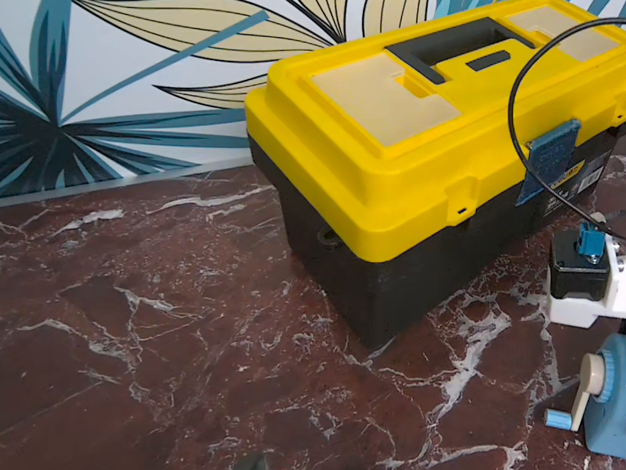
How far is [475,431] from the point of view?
0.353 meters

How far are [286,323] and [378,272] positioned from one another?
0.151 metres

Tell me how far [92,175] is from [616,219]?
1.894ft

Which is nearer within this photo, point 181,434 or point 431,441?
point 431,441

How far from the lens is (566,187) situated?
1.443 feet

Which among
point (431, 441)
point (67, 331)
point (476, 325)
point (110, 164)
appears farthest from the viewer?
point (110, 164)

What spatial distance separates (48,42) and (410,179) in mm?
373

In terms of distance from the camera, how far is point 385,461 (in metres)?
0.351

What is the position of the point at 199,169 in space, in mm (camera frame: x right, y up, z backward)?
(-117, 71, -594)

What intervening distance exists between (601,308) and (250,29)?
423 mm

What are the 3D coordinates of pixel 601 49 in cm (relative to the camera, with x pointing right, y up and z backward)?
(25.8, 15.8, -36.9)

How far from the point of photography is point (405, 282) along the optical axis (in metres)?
0.349

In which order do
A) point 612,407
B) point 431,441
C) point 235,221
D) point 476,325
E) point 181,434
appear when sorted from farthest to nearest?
point 235,221, point 476,325, point 181,434, point 431,441, point 612,407

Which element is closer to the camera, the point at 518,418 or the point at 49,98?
the point at 518,418

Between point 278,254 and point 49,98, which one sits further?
point 49,98

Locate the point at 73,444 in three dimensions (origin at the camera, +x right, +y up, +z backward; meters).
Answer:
(-0.149, -0.130, -0.391)

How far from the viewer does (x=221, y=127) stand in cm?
58.0

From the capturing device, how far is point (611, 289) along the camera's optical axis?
0.236 metres

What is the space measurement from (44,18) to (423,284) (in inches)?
15.29

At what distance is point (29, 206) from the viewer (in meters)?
0.551

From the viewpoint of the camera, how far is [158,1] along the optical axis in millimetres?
483

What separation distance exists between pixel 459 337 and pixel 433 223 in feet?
0.477

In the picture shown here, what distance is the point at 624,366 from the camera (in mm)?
281
